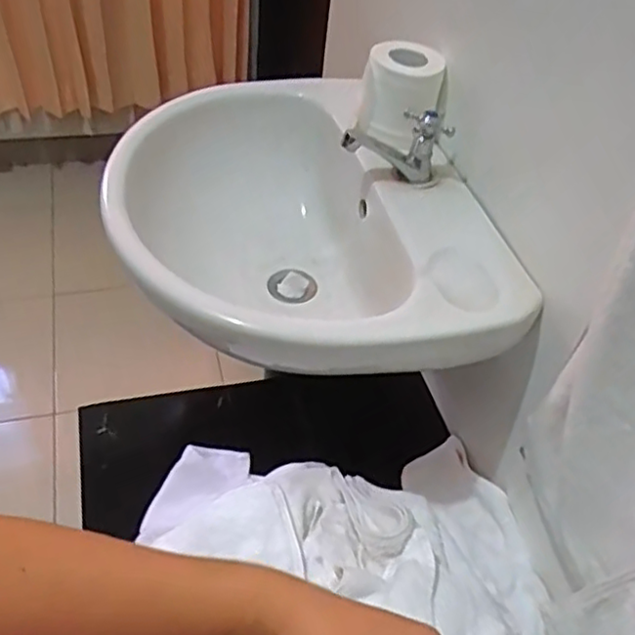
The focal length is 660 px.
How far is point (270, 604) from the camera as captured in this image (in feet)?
1.164

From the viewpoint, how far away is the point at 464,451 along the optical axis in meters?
0.869

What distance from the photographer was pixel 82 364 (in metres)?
1.731

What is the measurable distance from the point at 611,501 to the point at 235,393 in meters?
0.545

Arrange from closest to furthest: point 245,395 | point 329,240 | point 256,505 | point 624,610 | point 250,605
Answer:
point 250,605, point 624,610, point 256,505, point 329,240, point 245,395

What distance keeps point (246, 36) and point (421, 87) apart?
5.151 feet

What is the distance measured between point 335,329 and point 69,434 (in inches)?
42.63

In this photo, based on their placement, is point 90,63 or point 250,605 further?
point 90,63

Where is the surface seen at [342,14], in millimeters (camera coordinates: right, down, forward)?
(46, -555, 1215)

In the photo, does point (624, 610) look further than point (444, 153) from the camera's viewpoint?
No

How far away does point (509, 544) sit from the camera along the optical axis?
775 mm

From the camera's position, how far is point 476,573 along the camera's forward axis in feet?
2.394

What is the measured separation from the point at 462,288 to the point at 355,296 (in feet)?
0.538

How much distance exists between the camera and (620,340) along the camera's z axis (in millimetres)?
494

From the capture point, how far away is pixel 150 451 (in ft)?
3.021

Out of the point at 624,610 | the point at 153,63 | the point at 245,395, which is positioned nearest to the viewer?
the point at 624,610

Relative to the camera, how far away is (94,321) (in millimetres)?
1736

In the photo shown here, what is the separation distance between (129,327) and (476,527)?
45.83 inches

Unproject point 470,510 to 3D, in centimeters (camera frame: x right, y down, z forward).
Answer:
(18.9, 23.9, 82.1)

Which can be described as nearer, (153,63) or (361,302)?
(361,302)

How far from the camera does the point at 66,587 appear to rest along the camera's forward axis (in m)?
0.343

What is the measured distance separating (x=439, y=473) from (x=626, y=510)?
33.4 cm

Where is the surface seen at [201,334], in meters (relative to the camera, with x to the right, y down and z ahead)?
(-0.115, 0.017, 0.661)
